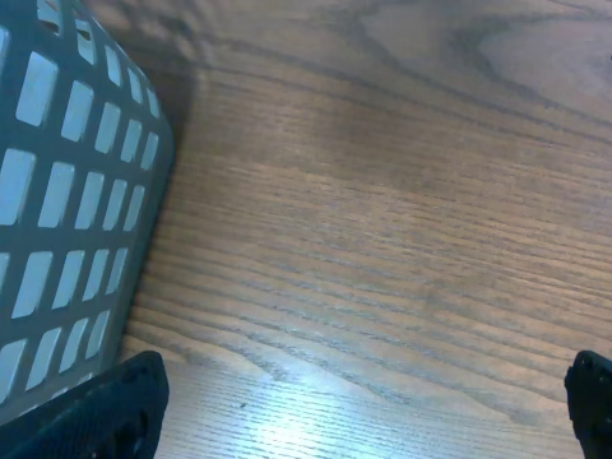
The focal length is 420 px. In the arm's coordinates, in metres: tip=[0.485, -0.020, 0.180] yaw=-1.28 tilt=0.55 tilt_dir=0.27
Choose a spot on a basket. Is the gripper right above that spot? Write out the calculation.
Basket: pixel (28, 190)
Going straight down, the gripper lands at: (358, 305)
Error right in the picture ≈ -0.121 m
Error up in the picture ≈ 0.051 m
Picture right, in the arm's axes = (cos(yaw), sin(yaw)) = (cos(-1.28), sin(-1.28)) = (0.287, -0.958)
Picture up, in the arm's axes = (-sin(yaw), cos(yaw)) = (0.958, 0.287)
Move = error right * picture right + error up * picture up = -0.121 * (0.287, -0.958) + 0.051 * (0.958, 0.287) = (0.014, 0.131) m
Target = tip + move = (0.485, -0.020) + (0.014, 0.131) = (0.499, 0.111) m
Distance to move = sqrt(0.014^2 + 0.131^2) = 0.132 m
Lined up (within 0.02 m)? 0.132 >= 0.02, so no
